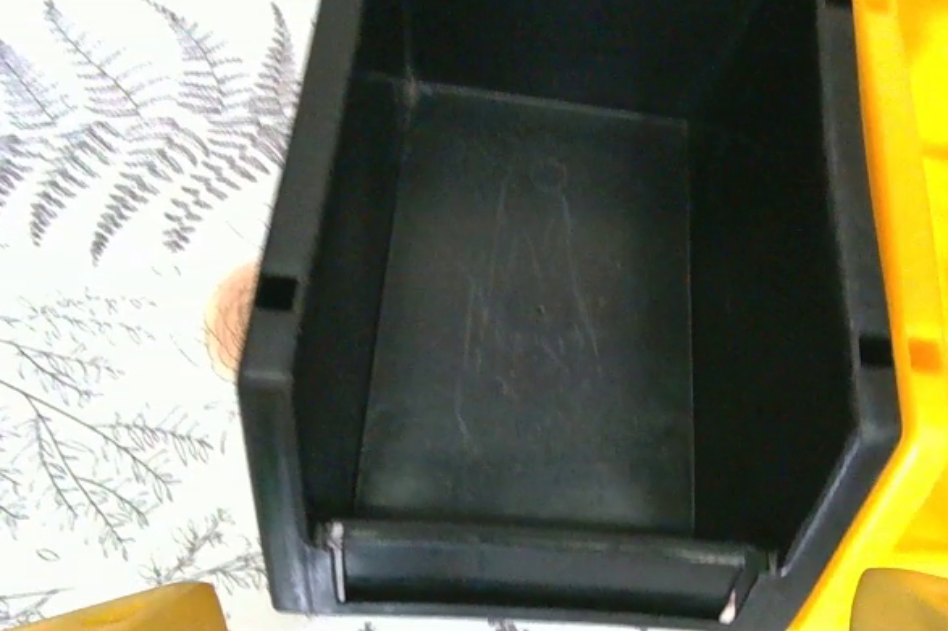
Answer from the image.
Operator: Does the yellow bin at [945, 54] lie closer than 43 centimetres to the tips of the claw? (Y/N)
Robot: Y
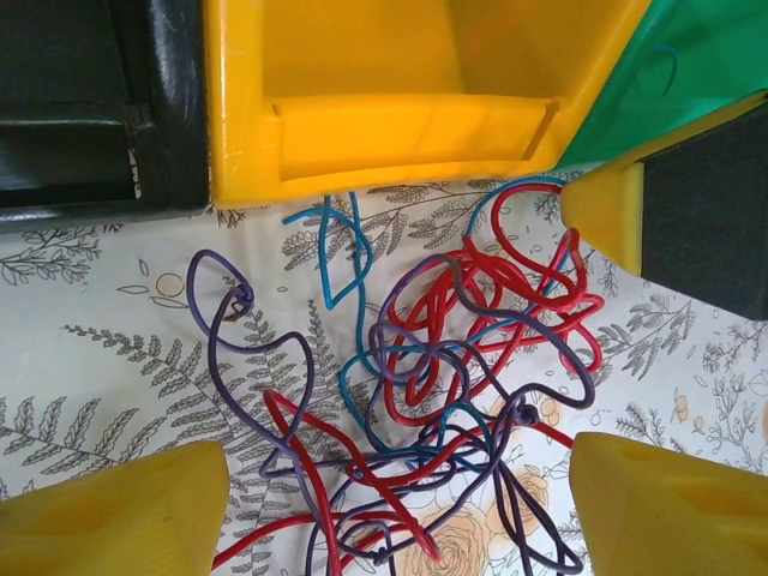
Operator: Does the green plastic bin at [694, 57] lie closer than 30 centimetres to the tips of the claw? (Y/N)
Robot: Y
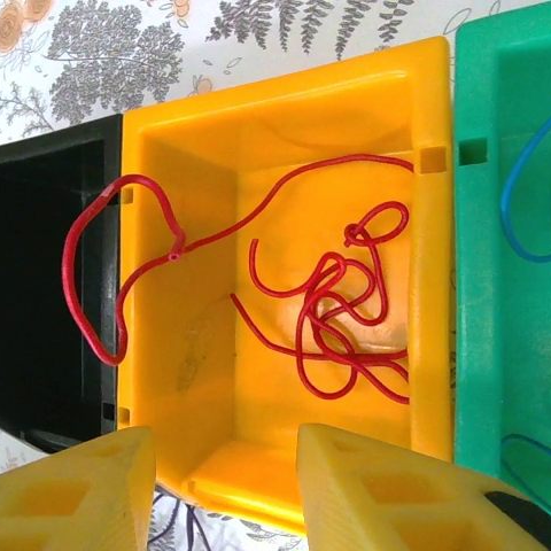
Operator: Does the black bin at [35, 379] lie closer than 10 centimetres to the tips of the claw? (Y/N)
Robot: N
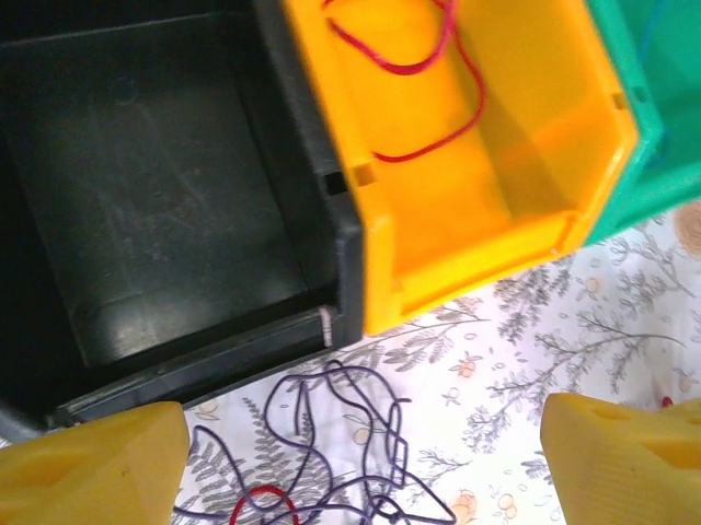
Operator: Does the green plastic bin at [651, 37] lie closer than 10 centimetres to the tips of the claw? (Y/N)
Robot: N
